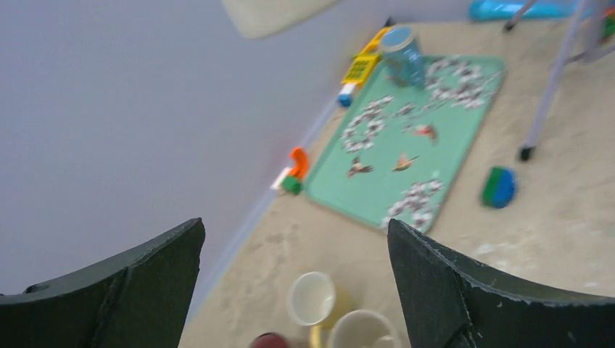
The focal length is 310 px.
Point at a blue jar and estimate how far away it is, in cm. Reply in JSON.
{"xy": [403, 52], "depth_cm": 67.2}
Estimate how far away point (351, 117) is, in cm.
79.1
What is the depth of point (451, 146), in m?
0.614
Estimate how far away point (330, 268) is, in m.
0.610
